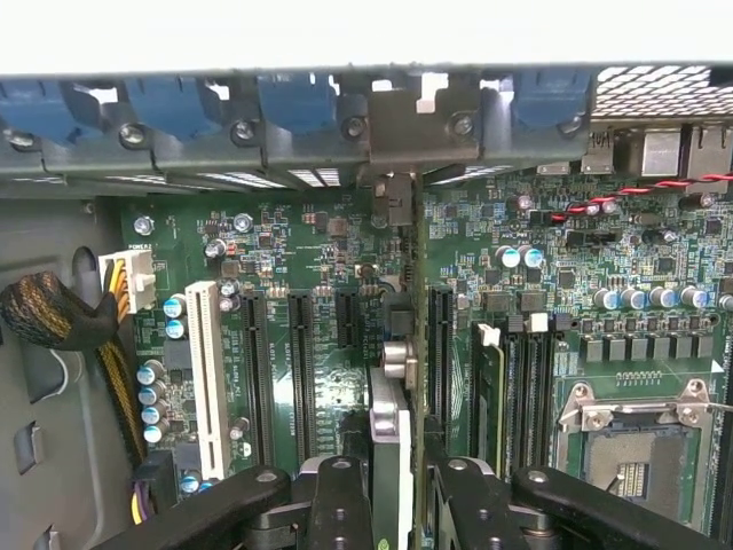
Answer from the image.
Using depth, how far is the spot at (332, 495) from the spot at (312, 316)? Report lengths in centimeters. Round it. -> 11 cm
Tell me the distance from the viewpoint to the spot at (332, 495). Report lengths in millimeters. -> 93 mm
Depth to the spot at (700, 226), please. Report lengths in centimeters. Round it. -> 20 cm
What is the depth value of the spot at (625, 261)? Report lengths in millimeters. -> 202 mm
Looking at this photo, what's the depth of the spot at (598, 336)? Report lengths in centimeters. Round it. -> 21 cm
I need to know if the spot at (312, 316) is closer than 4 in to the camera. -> No
